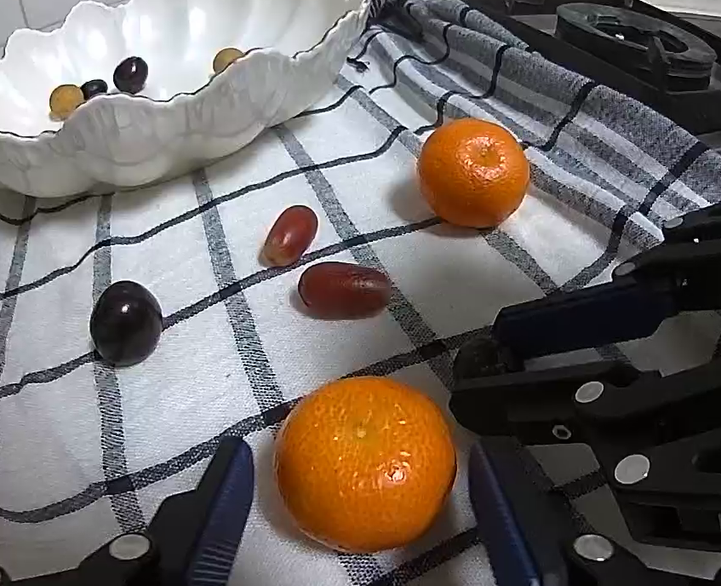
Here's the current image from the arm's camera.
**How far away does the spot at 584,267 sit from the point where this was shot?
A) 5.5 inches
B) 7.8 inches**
B

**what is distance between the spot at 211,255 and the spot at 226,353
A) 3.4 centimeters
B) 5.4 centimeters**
B

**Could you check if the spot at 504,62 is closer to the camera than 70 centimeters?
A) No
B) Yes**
B

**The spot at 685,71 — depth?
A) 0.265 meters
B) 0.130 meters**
A

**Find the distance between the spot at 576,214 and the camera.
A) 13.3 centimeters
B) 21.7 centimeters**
B

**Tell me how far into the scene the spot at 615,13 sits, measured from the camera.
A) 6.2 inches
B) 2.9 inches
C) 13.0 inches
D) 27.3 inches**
C

